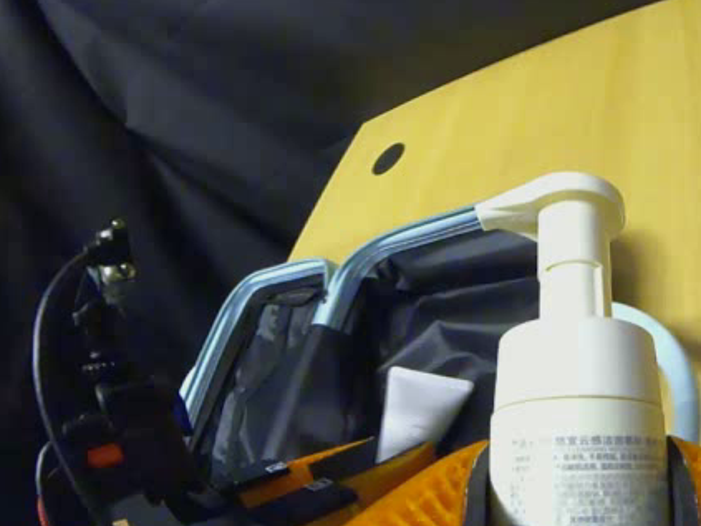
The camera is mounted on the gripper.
* **camera-to-point at [284, 38] distance (centimetres):** 85.2
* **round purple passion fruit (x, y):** Not in view.
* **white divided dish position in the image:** Not in view.
* **viewer distance to the white pump bottle (centimetres):** 11.2
